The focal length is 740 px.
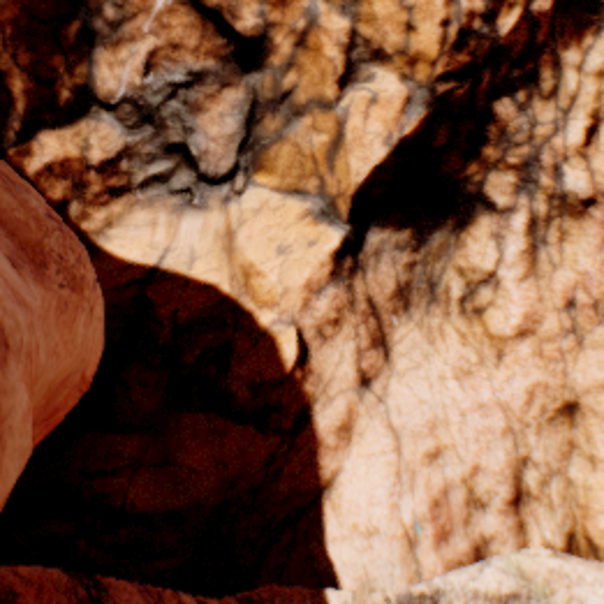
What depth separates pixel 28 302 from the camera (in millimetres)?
5477

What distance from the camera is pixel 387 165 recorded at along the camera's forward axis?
52.9 ft

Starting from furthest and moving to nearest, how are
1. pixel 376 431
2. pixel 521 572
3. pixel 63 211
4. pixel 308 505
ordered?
pixel 63 211
pixel 376 431
pixel 308 505
pixel 521 572

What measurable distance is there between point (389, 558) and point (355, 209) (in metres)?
6.83

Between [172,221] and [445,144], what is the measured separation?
6.68m

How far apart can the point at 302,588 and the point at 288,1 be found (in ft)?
37.5

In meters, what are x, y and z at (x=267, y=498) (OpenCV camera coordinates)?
(-0.72, 3.32, 14.45)

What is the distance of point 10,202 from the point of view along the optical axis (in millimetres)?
7384

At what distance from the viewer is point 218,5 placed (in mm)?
16519

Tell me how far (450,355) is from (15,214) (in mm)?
11652

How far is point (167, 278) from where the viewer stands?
16588 millimetres

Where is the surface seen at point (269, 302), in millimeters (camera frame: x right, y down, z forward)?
(-742, -128, 15847)

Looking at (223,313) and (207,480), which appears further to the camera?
(223,313)

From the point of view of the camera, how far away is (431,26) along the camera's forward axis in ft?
49.1

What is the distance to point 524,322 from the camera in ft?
55.9

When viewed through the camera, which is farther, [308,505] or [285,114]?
[285,114]

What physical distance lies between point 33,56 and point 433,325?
11.3 meters

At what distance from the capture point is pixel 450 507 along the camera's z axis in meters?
15.6

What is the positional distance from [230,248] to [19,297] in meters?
11.9

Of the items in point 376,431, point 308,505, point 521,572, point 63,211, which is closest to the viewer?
point 521,572

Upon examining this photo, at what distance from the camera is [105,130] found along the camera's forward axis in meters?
17.8

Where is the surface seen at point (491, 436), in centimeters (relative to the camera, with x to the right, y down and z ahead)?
(364, 241, 1621)
